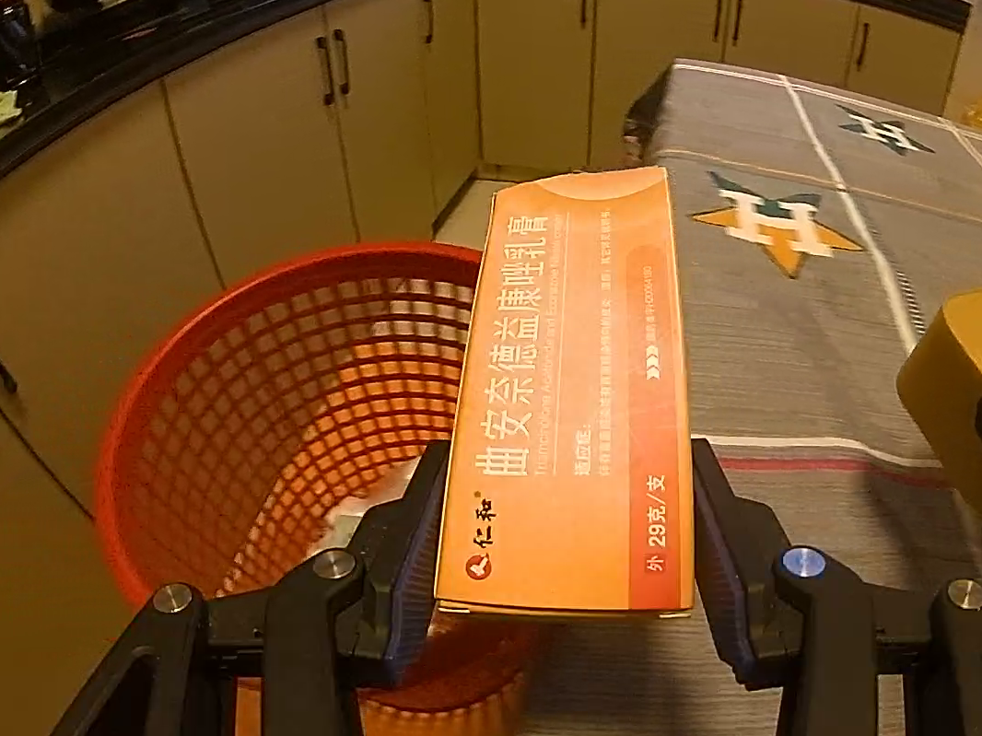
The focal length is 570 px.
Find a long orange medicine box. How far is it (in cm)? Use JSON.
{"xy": [570, 449], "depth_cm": 10.3}
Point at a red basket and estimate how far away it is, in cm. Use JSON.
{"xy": [320, 374], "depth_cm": 27.9}
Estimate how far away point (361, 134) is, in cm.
104.6
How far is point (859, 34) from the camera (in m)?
1.284
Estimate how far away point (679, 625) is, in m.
0.137
